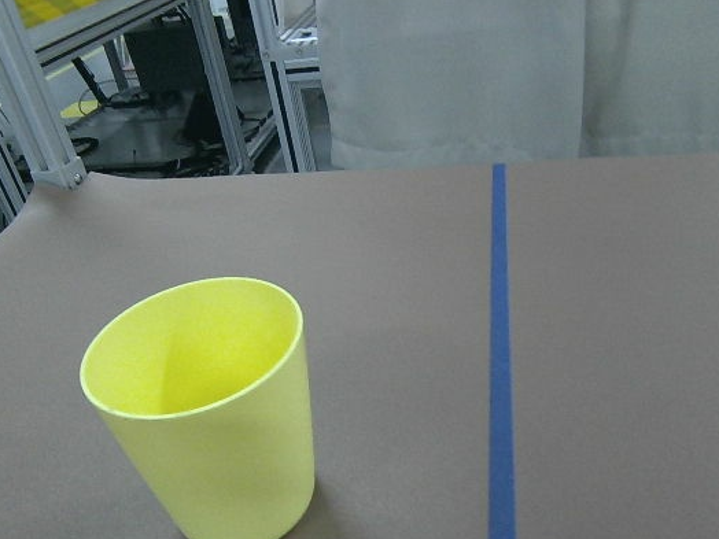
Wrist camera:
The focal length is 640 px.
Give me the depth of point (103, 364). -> Approximately 10.0 in.
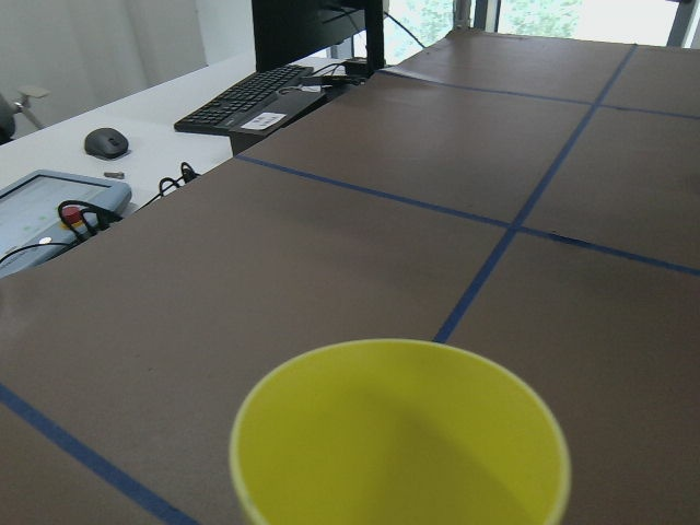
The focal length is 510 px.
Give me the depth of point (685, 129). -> Approximately 29.3 in.
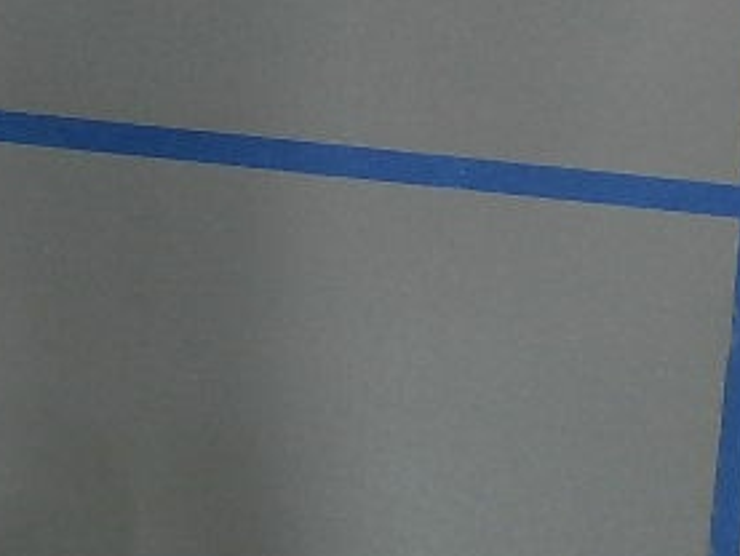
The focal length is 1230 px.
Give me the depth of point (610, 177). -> Approximately 15.4 in.
